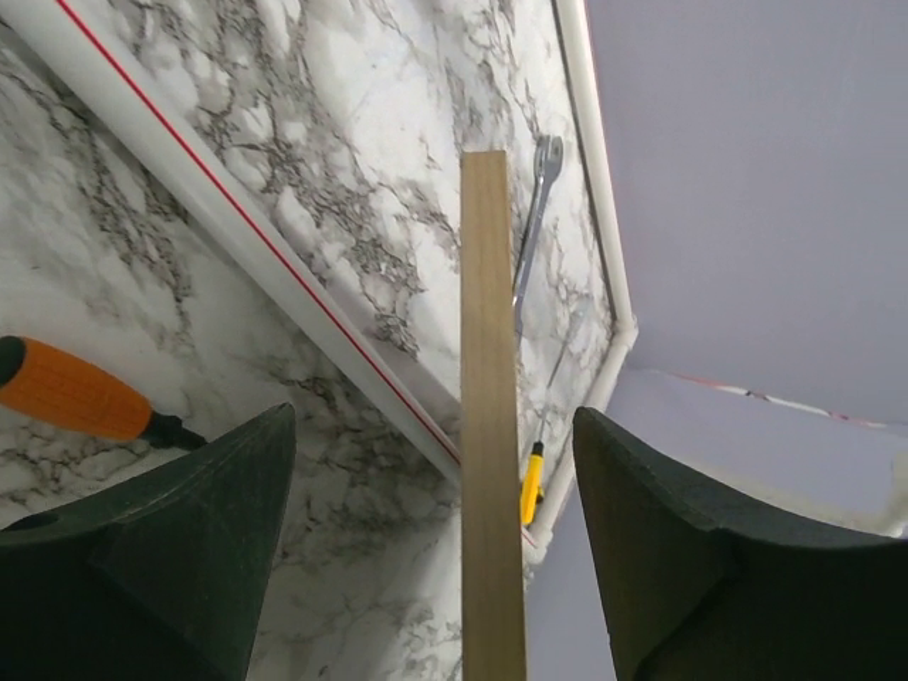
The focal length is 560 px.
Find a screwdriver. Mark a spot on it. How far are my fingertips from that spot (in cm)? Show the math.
Where the fingertips would meet: pixel (433, 418), depth ≈ 14.9 cm
Screwdriver: pixel (51, 386), depth ≈ 20.3 cm
Forward = object depth - fingertip depth = 20.3 - 14.9 = 5.4 cm
Right of the fingertips ≈ -14.3 cm
Down from the fingertips ≈ -0.4 cm
Total distance = √(forward² + right² + down²) = √(5.4² + (-14.3)² + (-0.4)²) = 15.3 cm
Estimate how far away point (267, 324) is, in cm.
31.2
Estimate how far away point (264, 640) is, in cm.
37.2
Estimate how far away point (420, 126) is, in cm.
38.1
